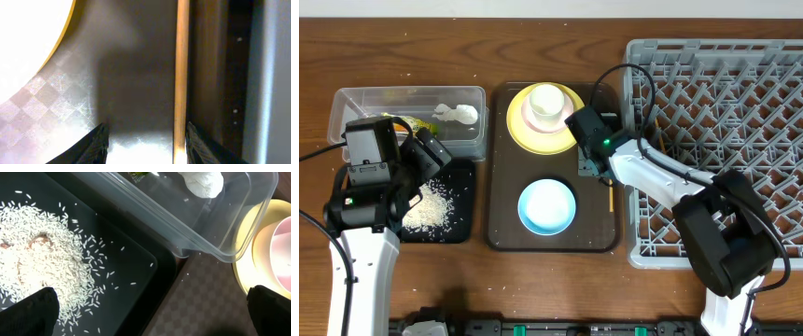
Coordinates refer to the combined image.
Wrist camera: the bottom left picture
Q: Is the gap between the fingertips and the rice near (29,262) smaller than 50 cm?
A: yes
